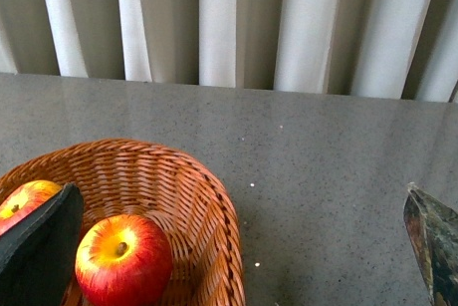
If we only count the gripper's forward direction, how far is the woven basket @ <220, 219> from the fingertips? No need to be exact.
About 16 cm, forward only.
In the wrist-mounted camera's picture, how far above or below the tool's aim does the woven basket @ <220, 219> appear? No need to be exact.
17 cm down relative to the gripper axis.
